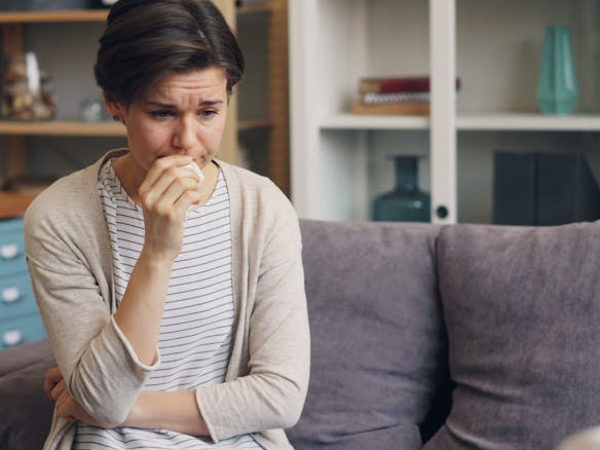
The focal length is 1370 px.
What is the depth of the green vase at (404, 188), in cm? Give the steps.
Edges: (400, 154), (400, 222)
True size ≈ 17.8 cm
Apparent size = 222 − 154 = 68 px
Depth = focal length × true size / apparent size = 1370 × 17.8 / 68 = 358.6 cm
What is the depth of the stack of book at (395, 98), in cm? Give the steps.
Edges: (355, 95), (430, 95)
True size ≈ 19.2 cm
Apparent size = 430 − 355 = 75 px
Depth = focal length × true size / apparent size = 1370 × 19.2 / 75 = 350.7 cm
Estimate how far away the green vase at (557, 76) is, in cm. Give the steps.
Edges: (557, 25), (557, 115)
True size ≈ 22.1 cm
Apparent size = 115 − 25 = 90 px
Depth = focal length × true size / apparent size = 1370 × 22.1 / 90 = 336.4 cm
